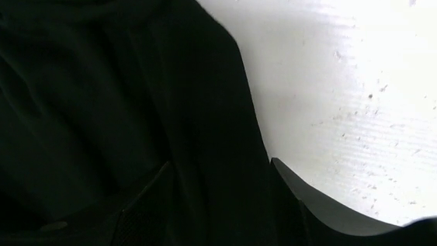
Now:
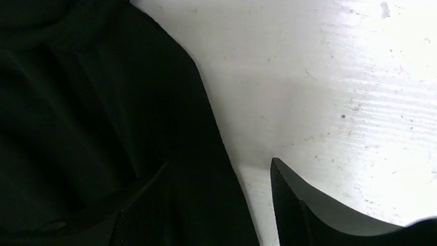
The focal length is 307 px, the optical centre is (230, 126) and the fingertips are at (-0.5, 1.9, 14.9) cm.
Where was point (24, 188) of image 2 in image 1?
[63, 160]
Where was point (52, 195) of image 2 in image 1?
[88, 168]
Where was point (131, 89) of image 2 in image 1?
[176, 66]
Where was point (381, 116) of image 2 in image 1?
[405, 96]
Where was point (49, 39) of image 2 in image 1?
[109, 15]
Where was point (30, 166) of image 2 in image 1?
[71, 139]
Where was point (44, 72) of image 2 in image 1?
[96, 48]
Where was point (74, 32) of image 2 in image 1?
[131, 9]
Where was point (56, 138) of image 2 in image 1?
[98, 113]
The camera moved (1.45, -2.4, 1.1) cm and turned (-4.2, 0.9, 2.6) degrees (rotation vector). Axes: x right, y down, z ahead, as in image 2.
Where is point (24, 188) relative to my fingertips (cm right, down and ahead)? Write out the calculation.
In image 1: (63, 160)
Lens distortion: small
With the camera's turn undone = (63, 160) rotated by (4.2, -0.9, -2.6) degrees = (59, 145)
Shift in y = 145 - 188 = -43 px
Pixels from centre = 145 - 126 = 19 px
Depth = (focal length · move down - pixels from centre · move ahead) / shift = (307 · (-2.4) - 19 · 1.1) / (-43) = (-736.8 - 20.9) / (-43) = -757.7 / (-43) = 17.6 cm
Right of the camera ≈ -12.0 cm
Down from the camera ≈ 3.6 cm
Offset = (right, down, depth) - fingertips = (-12.0, 3.6, 17.6) - (-0.5, 1.9, 14.9) = (-11.5, 1.7, 2.7) cm
Is that point where the fingertips would close? no
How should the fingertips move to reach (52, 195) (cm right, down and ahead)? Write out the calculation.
In image 1: (88, 168)
Lens distortion: small
With the camera's turn undone = (88, 168) rotated by (4.2, -0.9, -2.6) degrees = (85, 152)
Shift in y = 152 - 195 = -43 px
Pixels from centre = 152 - 126 = 26 px
Depth = (focal length · move down - pixels from centre · move ahead) / shift = (307 · (-2.4) - 26 · 1.1) / (-43) = (-736.8 - 28.6) / (-43) = -765.4 / (-43) = 17.8 cm
Right of the camera ≈ -10.5 cm
Down from the camera ≈ 4.0 cm
Offset = (right, down, depth) - fingertips = (-10.5, 4.0, 17.8) - (-0.5, 1.9, 14.9) = (-10.0, 2.1, 2.9) cm
Is that point where the fingertips would close? no
